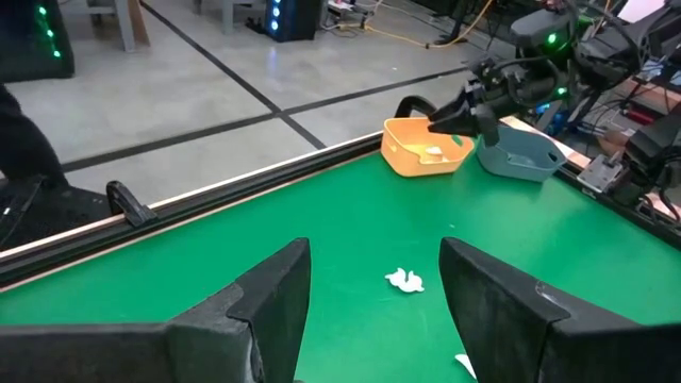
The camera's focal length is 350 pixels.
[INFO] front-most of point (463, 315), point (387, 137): point (463, 315)
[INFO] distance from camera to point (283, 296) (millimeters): 74
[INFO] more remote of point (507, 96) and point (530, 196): point (530, 196)
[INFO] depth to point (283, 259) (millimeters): 88
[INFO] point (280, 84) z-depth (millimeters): 2656
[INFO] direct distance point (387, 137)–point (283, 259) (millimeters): 530
